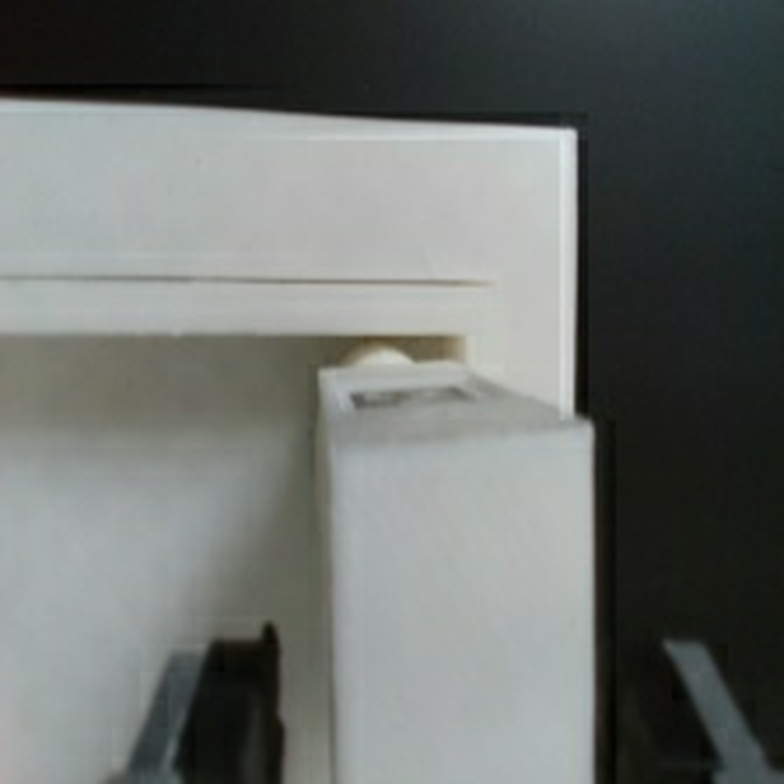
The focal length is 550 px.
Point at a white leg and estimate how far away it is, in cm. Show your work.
Pixel: (456, 579)
Opposite edges: (329, 574), (592, 571)
Apparent size = √((592 − 329)² + (574 − 571)²) = 263 px
Physical size ≈ 3.0 cm
Distance from the camera = focal length × physical size ÷ apparent size = 550 × 3.0 ÷ 263 = 6.3 cm
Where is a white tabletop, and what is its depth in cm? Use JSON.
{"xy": [211, 421], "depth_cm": 14.5}
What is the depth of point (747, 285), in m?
0.169
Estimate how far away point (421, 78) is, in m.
0.152
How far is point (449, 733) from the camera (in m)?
0.063
